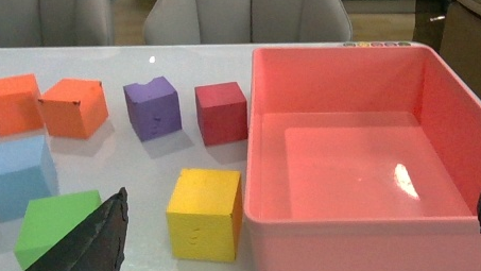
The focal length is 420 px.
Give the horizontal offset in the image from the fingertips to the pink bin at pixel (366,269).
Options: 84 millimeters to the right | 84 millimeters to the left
84 millimeters to the right
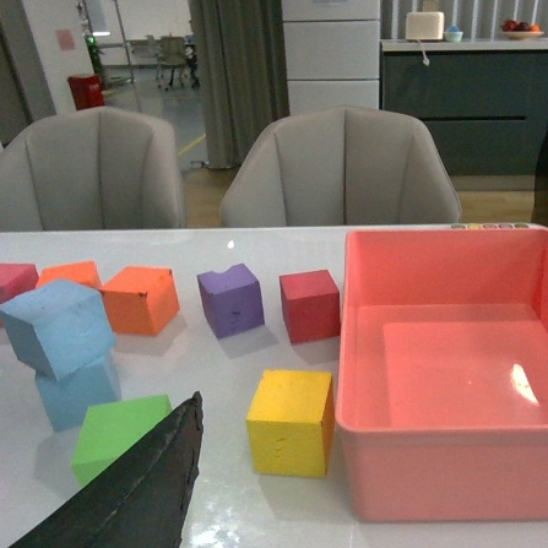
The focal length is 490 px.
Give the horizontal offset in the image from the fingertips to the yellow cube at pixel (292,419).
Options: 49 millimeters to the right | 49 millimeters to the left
49 millimeters to the left
